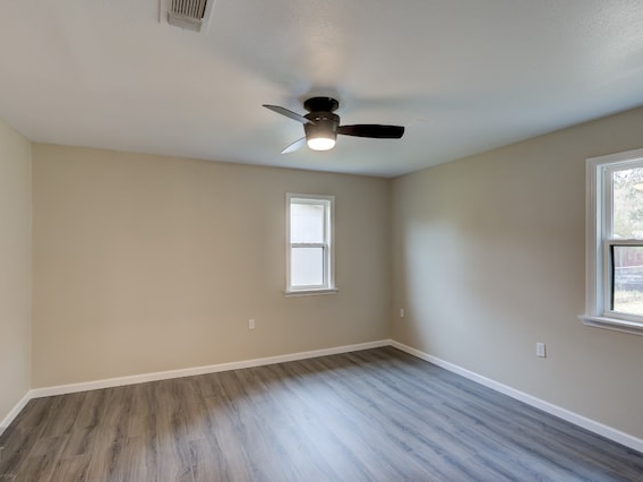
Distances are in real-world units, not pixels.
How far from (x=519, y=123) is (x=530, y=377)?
227 centimetres

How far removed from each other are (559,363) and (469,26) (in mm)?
2819

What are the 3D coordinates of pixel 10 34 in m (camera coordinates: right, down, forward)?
(-1.46, -0.97, 1.63)

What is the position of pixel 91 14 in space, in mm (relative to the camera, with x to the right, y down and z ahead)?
(-988, -973, 1489)

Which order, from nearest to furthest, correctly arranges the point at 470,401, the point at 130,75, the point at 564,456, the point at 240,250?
the point at 130,75, the point at 564,456, the point at 470,401, the point at 240,250

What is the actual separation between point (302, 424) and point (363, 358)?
1804mm

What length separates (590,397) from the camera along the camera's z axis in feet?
9.15

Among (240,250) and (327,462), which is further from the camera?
(240,250)

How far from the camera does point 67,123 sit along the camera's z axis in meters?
2.81

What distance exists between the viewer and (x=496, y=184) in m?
3.58

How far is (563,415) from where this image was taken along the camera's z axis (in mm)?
2955

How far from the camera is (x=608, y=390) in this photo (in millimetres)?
2677

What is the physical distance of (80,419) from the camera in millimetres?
2906

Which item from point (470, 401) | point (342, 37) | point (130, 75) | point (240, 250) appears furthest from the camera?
point (240, 250)

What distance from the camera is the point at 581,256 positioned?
2848 millimetres

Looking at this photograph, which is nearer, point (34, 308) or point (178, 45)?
point (178, 45)

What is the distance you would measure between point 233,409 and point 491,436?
2139mm

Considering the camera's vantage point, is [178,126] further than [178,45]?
Yes

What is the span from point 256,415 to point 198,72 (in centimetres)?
268

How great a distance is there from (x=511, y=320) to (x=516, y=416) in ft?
2.83

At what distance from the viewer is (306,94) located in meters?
2.29

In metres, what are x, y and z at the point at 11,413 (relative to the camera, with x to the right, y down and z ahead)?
(-2.57, 1.43, 2.88)

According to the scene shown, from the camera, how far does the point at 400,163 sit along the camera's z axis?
4.21 metres
